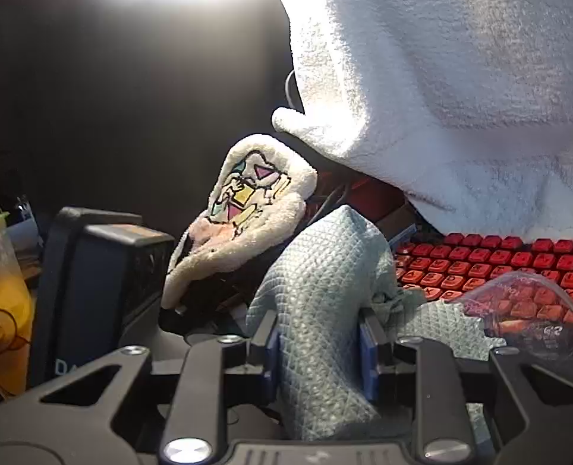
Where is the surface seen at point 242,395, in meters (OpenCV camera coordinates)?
(-0.010, 0.037, 0.096)

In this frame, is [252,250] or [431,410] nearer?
[431,410]

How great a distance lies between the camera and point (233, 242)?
31.4cm

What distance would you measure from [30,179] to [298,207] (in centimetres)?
28.8

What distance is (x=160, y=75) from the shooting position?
43.6 cm

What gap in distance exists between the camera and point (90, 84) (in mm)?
403

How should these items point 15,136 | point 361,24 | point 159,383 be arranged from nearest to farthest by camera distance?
point 159,383
point 361,24
point 15,136

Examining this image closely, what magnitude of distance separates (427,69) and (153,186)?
0.966 feet

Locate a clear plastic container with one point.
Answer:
(531,315)

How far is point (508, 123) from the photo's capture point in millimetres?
315

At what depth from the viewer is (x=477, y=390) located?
8.4 centimetres

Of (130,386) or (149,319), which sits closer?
(130,386)

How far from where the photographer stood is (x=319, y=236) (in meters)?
0.139

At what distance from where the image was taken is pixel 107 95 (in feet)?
1.358

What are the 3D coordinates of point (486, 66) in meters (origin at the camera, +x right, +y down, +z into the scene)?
(0.154, -0.129, 0.301)

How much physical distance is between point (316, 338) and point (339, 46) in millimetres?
300

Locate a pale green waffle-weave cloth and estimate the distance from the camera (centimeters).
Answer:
(317, 309), 12.0 centimeters

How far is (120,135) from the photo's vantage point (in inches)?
16.88

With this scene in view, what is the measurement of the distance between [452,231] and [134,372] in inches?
14.19
